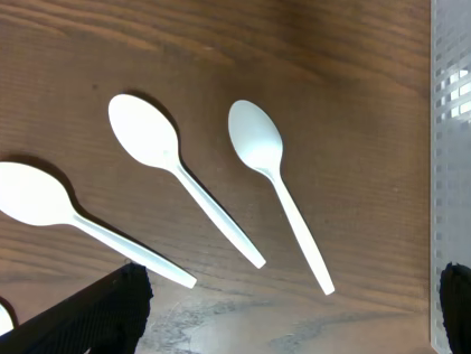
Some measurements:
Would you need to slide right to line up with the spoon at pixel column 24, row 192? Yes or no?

no

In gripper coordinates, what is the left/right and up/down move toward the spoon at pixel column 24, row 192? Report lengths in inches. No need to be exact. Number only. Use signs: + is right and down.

-8, 3

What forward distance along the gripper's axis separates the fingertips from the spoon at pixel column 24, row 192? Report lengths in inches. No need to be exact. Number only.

6

